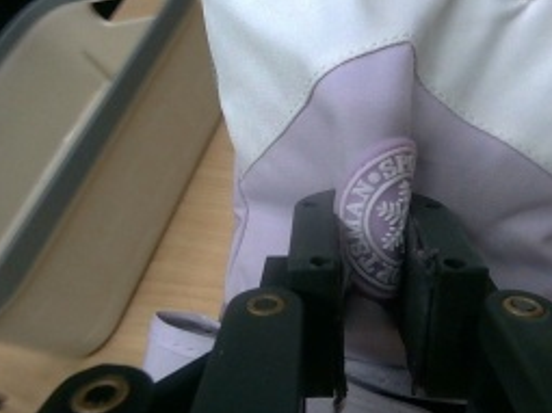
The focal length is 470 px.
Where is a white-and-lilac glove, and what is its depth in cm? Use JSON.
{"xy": [425, 94], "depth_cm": 9.4}
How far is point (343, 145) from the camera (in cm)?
9.2
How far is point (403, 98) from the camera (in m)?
0.088
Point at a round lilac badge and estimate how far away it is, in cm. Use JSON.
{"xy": [382, 221], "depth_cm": 9.0}
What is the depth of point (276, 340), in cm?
6.3
